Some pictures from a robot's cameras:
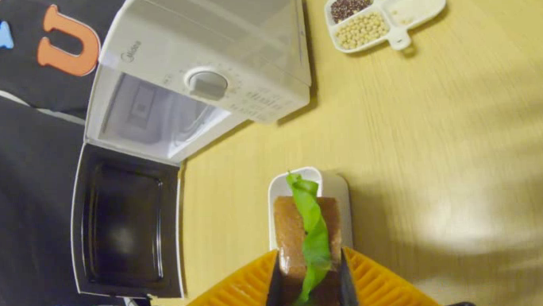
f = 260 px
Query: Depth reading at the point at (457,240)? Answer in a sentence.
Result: From the look of it, the point at (457,240) is 143 millimetres from the camera.
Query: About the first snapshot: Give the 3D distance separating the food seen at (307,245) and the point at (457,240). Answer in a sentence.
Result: Measured point to point, the food seen at (307,245) and the point at (457,240) are 126 millimetres apart.
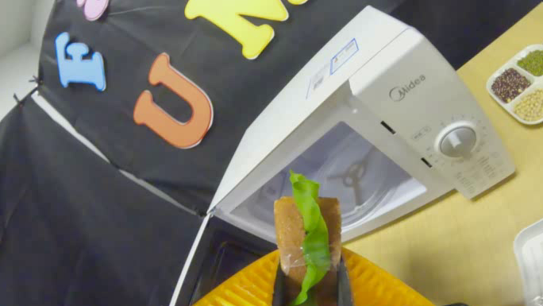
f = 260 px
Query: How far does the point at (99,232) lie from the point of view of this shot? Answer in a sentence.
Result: The point at (99,232) lies at roughly 780 millimetres from the camera.
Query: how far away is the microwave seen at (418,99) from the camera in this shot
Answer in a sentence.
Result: From the viewpoint of this photo, the microwave seen at (418,99) is 177 millimetres away.
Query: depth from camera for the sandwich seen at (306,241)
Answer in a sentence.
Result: The camera depth at the sandwich seen at (306,241) is 119 millimetres.
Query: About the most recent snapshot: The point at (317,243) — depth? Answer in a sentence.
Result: Measured from the camera, the point at (317,243) is 118 millimetres away.
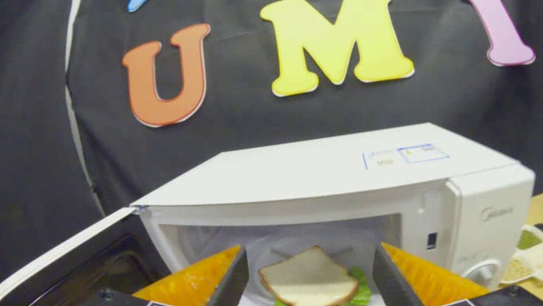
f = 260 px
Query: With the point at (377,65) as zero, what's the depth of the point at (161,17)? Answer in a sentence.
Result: Measured from the camera, the point at (161,17) sits behind the point at (377,65) by 101 millimetres.
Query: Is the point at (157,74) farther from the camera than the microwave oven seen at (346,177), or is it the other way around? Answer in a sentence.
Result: Ranking the point at (157,74) and the microwave oven seen at (346,177) by depth, the farther comes out as the point at (157,74).
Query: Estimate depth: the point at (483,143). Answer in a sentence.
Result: In camera coordinates, the point at (483,143) has a depth of 489 millimetres.
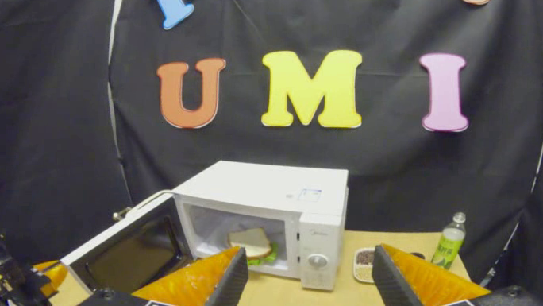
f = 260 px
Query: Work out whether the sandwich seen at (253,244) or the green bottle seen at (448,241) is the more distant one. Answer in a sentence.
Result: In terms of distance to the camera, between the sandwich seen at (253,244) and the green bottle seen at (448,241) the larger belongs to the sandwich.
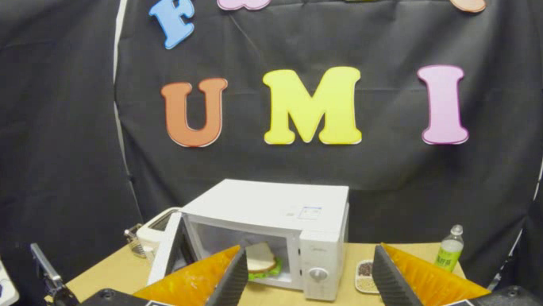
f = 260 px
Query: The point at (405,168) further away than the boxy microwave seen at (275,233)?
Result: Yes.
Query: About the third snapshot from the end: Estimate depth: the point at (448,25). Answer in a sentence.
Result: The camera is separated from the point at (448,25) by 461 millimetres.
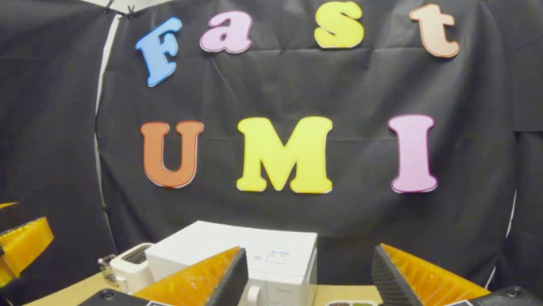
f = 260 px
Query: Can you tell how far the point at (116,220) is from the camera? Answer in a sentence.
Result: The distance between the lens and the point at (116,220) is 1123 millimetres.
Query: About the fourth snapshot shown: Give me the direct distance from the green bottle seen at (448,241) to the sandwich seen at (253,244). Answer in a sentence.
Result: The distance from the green bottle seen at (448,241) to the sandwich seen at (253,244) is 506 millimetres.
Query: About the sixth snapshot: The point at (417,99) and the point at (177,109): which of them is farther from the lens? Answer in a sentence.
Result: Given the point at (417,99) and the point at (177,109), the farther one from the lens is the point at (177,109).
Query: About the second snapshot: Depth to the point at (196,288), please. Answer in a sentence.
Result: The photo places the point at (196,288) at a depth of 301 millimetres.
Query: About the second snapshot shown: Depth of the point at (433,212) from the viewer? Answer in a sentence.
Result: The camera depth at the point at (433,212) is 303 millimetres.
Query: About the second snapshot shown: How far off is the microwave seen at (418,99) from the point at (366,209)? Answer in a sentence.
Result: As the crow flies, the point at (366,209) to the microwave seen at (418,99) is 261 millimetres.
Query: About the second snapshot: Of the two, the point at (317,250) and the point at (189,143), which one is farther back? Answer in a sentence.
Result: Seen from the camera, of the point at (317,250) and the point at (189,143) the further one is the point at (189,143).
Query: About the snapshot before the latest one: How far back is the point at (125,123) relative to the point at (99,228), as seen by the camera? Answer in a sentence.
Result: Measured from the camera, the point at (125,123) sits behind the point at (99,228) by 157 millimetres.
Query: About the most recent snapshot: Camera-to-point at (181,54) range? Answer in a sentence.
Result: The point at (181,54) has a depth from the camera of 1032 millimetres.
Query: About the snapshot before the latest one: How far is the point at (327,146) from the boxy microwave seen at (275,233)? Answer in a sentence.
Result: The segment joining the point at (327,146) and the boxy microwave seen at (275,233) has a length of 473 millimetres.
